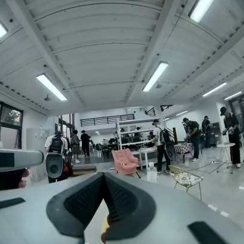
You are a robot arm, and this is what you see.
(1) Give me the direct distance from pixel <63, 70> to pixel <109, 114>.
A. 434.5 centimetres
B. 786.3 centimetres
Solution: A
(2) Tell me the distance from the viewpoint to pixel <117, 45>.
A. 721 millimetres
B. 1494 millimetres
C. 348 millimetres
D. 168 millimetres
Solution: B
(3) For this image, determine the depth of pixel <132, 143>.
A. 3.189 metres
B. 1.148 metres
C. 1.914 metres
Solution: A
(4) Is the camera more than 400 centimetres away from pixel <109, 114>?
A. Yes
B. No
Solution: A
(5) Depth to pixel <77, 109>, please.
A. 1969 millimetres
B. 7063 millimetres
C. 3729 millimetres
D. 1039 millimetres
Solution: C
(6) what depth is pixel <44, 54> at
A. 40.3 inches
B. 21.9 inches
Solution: A
